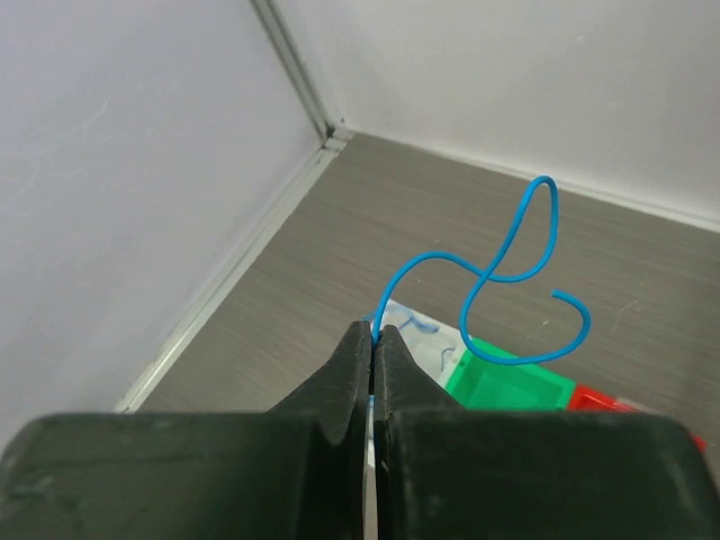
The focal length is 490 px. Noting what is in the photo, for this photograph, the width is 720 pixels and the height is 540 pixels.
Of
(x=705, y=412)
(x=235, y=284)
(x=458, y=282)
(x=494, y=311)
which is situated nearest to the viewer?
(x=705, y=412)

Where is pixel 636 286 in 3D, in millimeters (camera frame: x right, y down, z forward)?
(353, 21, 603)

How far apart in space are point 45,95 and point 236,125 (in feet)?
0.945

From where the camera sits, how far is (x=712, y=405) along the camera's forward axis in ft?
1.662

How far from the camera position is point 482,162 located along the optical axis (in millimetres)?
790

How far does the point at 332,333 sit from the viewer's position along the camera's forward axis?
71.0 centimetres

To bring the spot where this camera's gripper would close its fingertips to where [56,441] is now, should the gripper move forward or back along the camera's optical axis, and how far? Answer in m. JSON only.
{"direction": "back", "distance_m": 0.115}

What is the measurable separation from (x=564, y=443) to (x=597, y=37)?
2.006 feet

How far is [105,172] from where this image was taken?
68.3cm

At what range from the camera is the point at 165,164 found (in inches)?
29.46

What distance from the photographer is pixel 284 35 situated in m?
0.811

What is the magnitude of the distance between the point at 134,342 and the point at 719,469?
819 mm

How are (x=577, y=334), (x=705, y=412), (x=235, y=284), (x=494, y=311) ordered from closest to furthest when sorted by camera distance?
(x=705, y=412)
(x=577, y=334)
(x=494, y=311)
(x=235, y=284)

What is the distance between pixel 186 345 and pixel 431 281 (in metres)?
0.402

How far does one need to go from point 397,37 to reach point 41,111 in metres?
0.468

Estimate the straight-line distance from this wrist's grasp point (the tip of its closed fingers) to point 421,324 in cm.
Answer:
44.6

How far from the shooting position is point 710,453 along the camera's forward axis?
484mm

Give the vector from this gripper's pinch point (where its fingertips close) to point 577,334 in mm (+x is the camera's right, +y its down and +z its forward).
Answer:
(269, 61, 445)

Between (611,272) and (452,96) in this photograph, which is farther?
(452,96)

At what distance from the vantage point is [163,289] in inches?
32.43

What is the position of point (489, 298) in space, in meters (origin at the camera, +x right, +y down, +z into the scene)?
(0.179, 0.039, 0.659)

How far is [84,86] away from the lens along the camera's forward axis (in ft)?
2.046

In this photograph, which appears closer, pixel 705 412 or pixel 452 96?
pixel 705 412

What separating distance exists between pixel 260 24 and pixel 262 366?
21.38 inches

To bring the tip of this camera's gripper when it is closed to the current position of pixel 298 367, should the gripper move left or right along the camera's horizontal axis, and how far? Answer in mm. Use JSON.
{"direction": "left", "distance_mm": 90}

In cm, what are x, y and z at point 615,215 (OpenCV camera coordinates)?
(36.0, -7.7, 66.5)

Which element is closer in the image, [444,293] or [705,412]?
[705,412]
